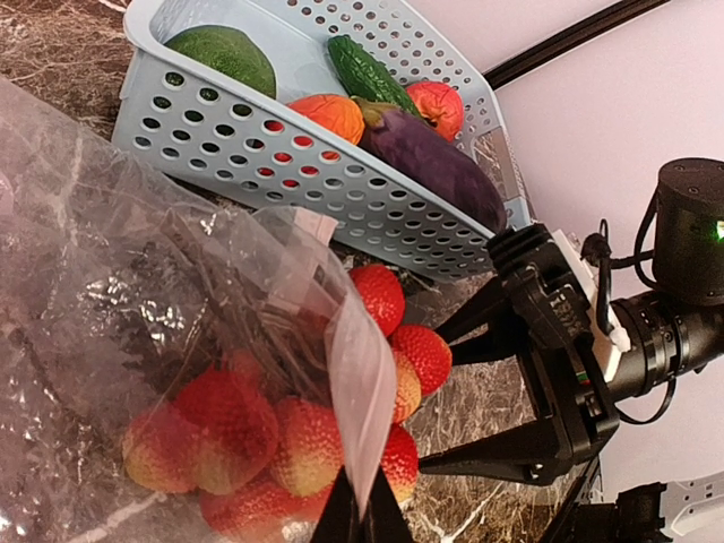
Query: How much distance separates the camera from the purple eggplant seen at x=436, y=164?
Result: ~0.252m
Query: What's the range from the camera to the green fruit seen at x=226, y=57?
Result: ~0.145m
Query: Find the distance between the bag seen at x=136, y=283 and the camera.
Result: ~0.162m
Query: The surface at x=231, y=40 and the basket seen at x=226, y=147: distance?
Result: ~0.052m
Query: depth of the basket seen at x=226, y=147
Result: ~0.159m
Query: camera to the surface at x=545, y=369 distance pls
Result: ~0.171m
